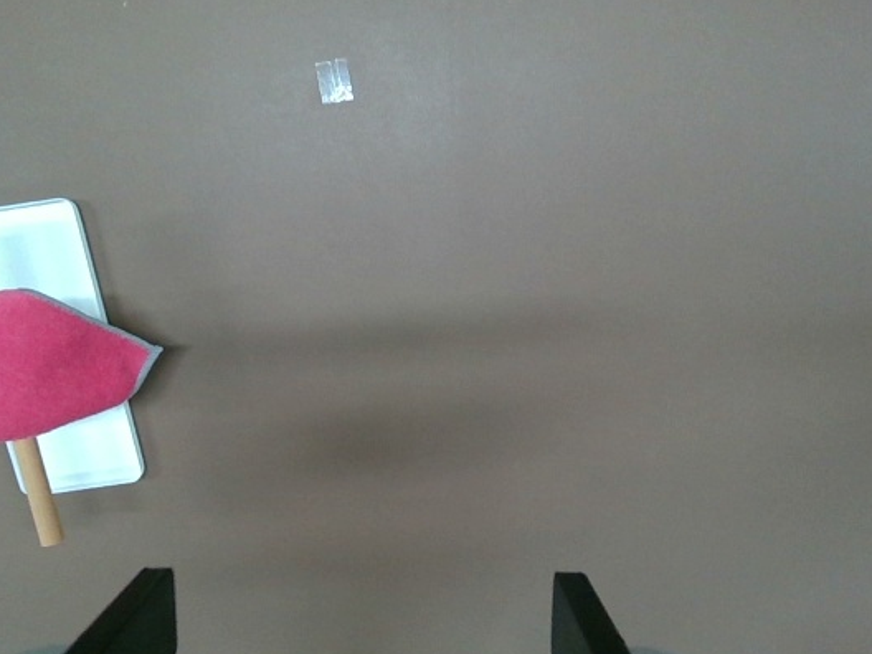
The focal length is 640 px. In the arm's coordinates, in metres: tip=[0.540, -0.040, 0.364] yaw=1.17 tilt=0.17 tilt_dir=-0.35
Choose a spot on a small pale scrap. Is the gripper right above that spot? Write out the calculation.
Small pale scrap: pixel (336, 83)
Where the gripper would land: (391, 302)
Error right in the image ≈ -0.038 m
Error up in the image ≈ 0.170 m
Image right, in the arm's axes = (cos(yaw), sin(yaw)) = (cos(1.17), sin(1.17)) = (0.390, 0.921)
Image up, in the arm's axes = (-sin(yaw), cos(yaw)) = (-0.921, 0.390)
Move = error right × image right + error up × image up = -0.038 × (0.390, 0.921) + 0.170 × (-0.921, 0.390) = (-0.171, 0.031) m
Target = tip + move = (0.540, -0.040) + (-0.171, 0.031) = (0.369, -0.009) m
Length of the move = √((-0.171)² + 0.031²) = 0.174 m
Lined up (within 0.02 m)? 0.174 ≥ 0.02, so no
